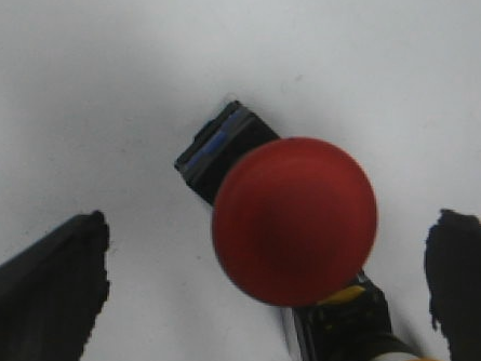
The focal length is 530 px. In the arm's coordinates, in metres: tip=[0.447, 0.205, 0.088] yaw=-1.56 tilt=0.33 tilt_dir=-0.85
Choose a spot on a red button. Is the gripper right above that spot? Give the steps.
Red button: at (294, 219)
Where the gripper would land: (266, 275)
Error right in the picture ≈ 0.006 m
Error up in the picture ≈ 0.013 m
Picture right, in the arm's axes = (cos(yaw), sin(yaw)) = (cos(-1.56), sin(-1.56)) = (0.011, -1.000)
Picture up, in the arm's axes = (-sin(yaw), cos(yaw)) = (1.000, 0.011)
Move = error right * picture right + error up * picture up = 0.006 * (0.011, -1.000) + 0.013 * (1.000, 0.011) = (0.013, -0.006) m
Goal = tip + move = (0.447, 0.205) + (0.013, -0.006) = (0.460, 0.199) m
Length of the move = sqrt(0.013^2 + (-0.006)^2) = 0.014 m
Lined up (within 0.02 m)? 0.014 < 0.02, so yes
